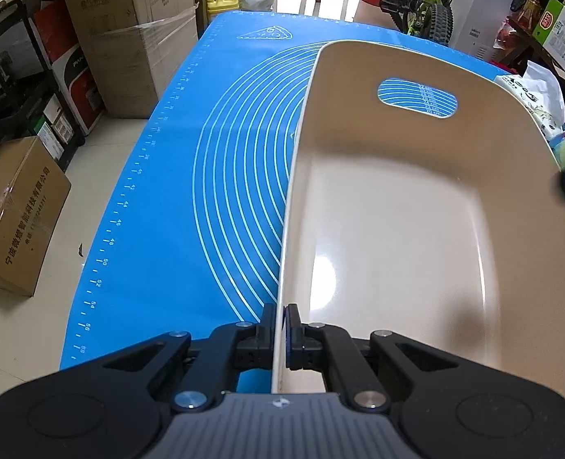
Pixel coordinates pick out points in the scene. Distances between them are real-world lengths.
Straight-line distance, point x=139, y=253 to point x=425, y=135: 29.1cm.
The 3D distance between point x=98, y=30 and point x=216, y=195 comes to 81.4cm.
The camera sees point x=483, y=43 at a depth of 103.2cm.
By my estimate, point x=98, y=30 is 63.1cm from the camera.
Looking at point x=234, y=86 and point x=322, y=87, the camera sits closer to point x=322, y=87.
Relative to the camera, point x=216, y=195 sits at a depth of 27.2cm.
